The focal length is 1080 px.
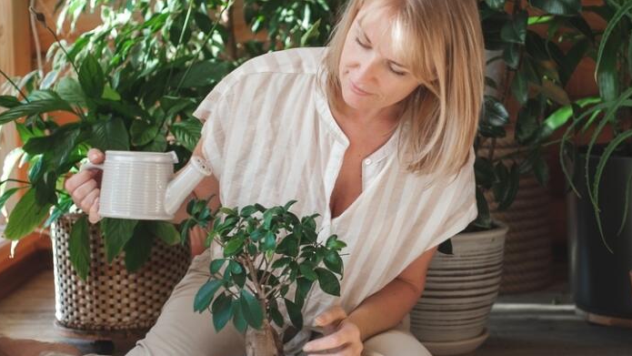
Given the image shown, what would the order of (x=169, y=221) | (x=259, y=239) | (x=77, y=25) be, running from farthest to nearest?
(x=77, y=25)
(x=169, y=221)
(x=259, y=239)

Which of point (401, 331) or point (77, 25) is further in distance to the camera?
point (77, 25)

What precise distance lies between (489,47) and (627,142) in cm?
55

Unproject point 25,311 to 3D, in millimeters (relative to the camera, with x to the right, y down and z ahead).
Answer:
(-754, 346, 2792)

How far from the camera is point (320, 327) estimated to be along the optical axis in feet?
5.79

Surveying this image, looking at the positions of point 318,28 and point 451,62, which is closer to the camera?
point 451,62

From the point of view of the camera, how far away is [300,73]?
6.29 feet

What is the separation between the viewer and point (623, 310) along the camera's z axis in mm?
2566

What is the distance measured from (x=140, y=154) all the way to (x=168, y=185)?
0.07 m

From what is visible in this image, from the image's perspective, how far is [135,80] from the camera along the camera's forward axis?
236 cm

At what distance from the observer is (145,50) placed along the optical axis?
98.2 inches

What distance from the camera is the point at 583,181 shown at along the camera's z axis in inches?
105

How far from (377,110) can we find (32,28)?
161 centimetres

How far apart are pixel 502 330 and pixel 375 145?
90 cm

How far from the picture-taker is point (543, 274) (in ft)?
10.0

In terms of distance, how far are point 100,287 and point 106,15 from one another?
2.45 feet

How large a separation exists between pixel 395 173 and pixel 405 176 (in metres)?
0.02

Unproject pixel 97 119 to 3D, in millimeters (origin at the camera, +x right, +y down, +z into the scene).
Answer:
(-455, -121, 2251)

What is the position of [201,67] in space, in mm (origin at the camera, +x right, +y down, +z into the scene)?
(-248, -238, 2340)

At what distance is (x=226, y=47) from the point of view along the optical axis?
2786 millimetres

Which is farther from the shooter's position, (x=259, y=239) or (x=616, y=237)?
(x=616, y=237)

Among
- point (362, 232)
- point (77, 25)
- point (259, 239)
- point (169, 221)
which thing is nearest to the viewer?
point (259, 239)

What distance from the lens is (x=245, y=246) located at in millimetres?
1607
